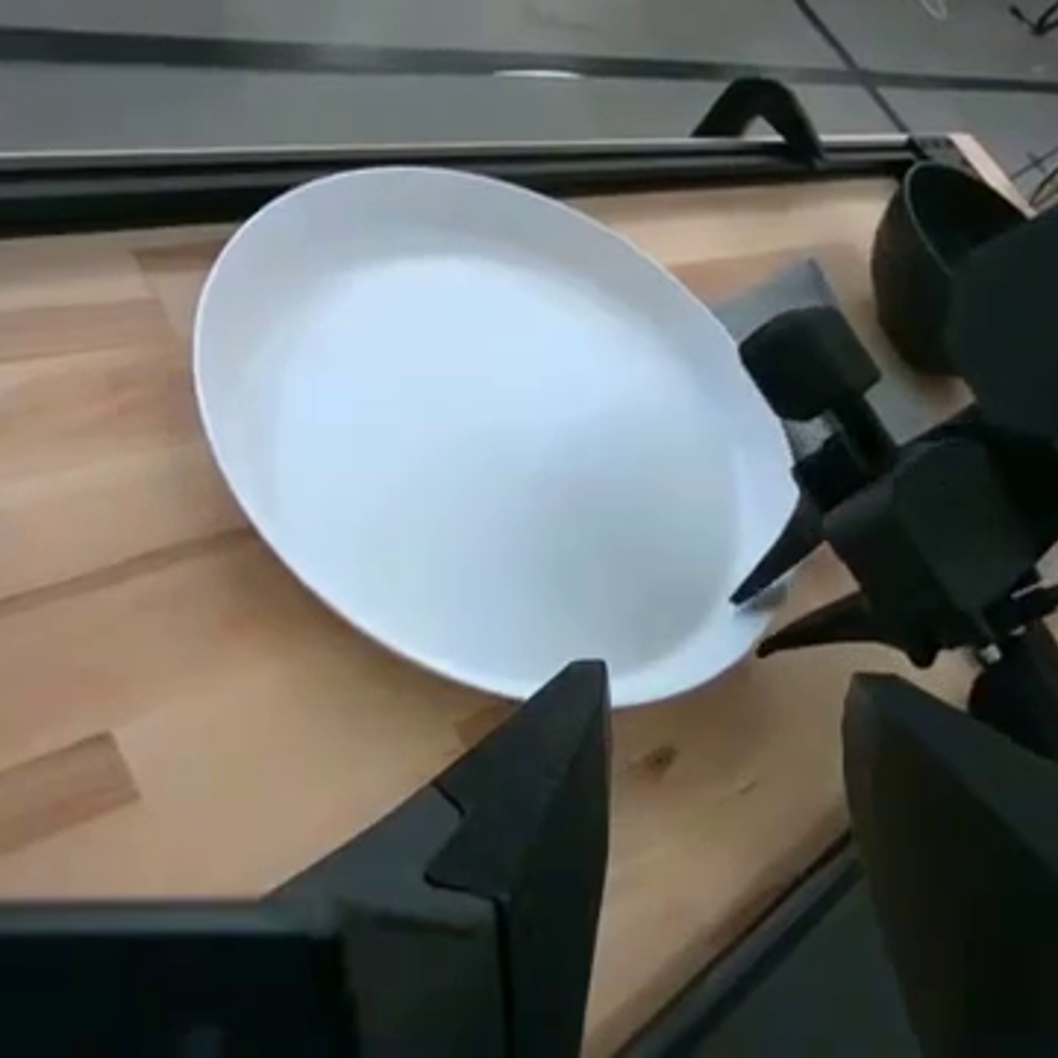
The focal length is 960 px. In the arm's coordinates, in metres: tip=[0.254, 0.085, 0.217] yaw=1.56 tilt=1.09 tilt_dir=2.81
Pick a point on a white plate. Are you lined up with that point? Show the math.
White plate: pixel (489, 412)
Going straight down, the gripper lands at: (256, 1026)
Gap right in the image ~ 0.036 m
Gap up in the image ~ 0.244 m
Image right, in the arm's axes = (cos(yaw), sin(yaw)) = (cos(1.56), sin(1.56)) = (0.011, 1.000)
Image up, in the arm's axes = (-sin(yaw), cos(yaw)) = (-1.000, 0.011)
Move = gap right * image right + gap up * image up = 0.036 * (0.011, 1.000) + 0.244 * (-1.000, 0.011) = (-0.244, 0.039) m
Target = tip + move = (0.254, 0.085) + (-0.244, 0.039) = (0.010, 0.124) m
Length of the move = sqrt((-0.244)**2 + 0.039**2) = 0.247 m
Lined up (within 0.02 m)? 0.247 >= 0.02, so no
